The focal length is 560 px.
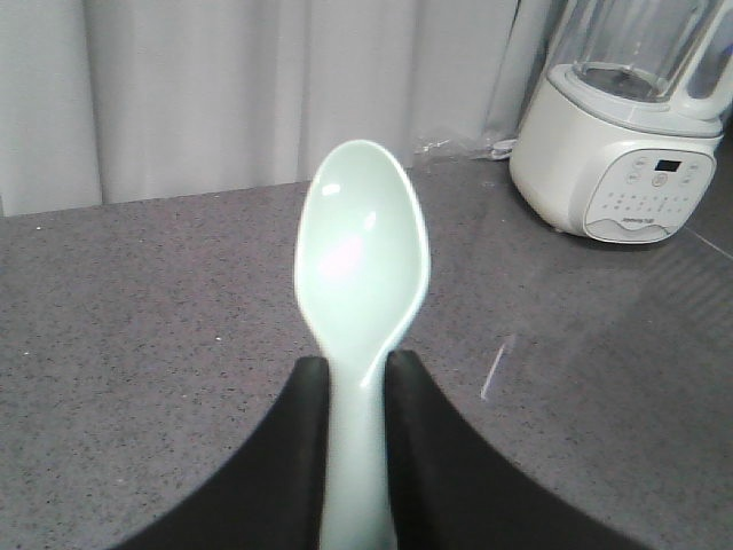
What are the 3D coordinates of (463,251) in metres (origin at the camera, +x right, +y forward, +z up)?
(0.132, 0.681, 0.000)

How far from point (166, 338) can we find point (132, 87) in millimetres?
279

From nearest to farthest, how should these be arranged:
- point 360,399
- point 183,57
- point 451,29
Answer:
point 360,399
point 183,57
point 451,29

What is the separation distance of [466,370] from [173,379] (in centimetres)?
26.0

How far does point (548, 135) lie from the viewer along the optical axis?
0.717 m

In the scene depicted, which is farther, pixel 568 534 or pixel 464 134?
pixel 464 134

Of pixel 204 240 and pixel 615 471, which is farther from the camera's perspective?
pixel 204 240

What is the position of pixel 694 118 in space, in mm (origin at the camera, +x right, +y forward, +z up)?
(402, 671, 157)

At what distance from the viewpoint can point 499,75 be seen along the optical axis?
823 millimetres

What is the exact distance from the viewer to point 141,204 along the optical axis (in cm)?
64.9

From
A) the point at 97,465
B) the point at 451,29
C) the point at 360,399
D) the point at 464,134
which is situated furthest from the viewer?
the point at 464,134

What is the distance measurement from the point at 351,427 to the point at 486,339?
1.581 feet

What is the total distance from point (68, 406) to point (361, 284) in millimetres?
363

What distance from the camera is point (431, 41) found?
75.4 centimetres

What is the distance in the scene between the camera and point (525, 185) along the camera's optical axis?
76.2 cm

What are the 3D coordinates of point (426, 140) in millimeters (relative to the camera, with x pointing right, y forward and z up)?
(110, 849, 167)

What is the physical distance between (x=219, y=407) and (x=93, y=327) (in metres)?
0.140

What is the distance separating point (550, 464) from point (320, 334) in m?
0.390

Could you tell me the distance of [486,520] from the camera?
0.064 m

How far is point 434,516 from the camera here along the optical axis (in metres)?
0.069

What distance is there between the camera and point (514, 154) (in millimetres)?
799

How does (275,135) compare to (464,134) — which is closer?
(275,135)

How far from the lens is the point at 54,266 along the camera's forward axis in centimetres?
54.6
